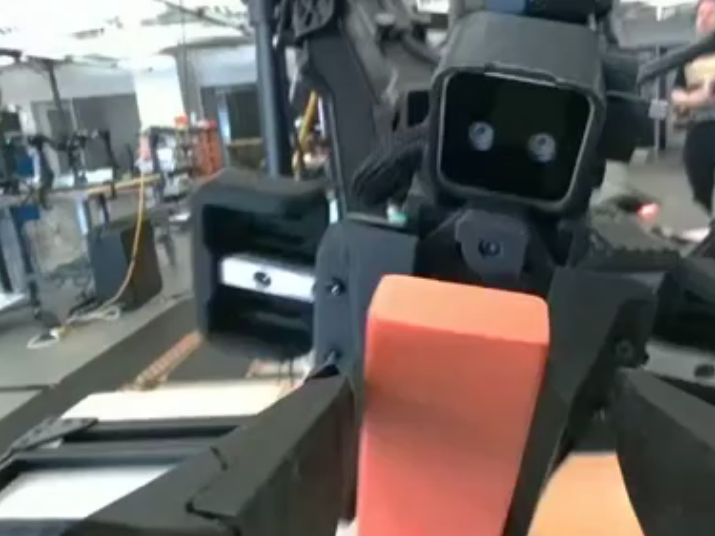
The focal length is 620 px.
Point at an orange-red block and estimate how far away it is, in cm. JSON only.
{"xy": [458, 336], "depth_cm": 10.2}
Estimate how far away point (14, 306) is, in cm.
413.2
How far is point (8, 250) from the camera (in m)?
4.27
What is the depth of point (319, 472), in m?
0.08
